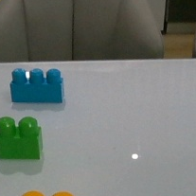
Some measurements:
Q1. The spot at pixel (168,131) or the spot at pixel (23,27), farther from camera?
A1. It would be the spot at pixel (23,27).

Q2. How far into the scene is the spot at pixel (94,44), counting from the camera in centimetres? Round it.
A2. It's about 106 cm away.

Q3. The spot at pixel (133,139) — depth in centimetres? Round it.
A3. It's roughly 60 cm from the lens.

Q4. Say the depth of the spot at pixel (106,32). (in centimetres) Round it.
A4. 105 cm.

